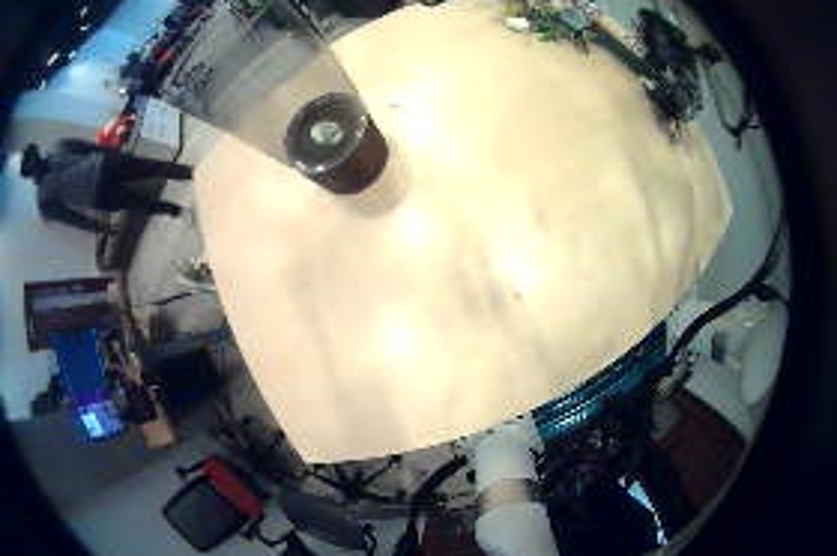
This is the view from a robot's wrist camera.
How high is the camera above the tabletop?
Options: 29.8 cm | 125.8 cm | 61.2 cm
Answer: 29.8 cm
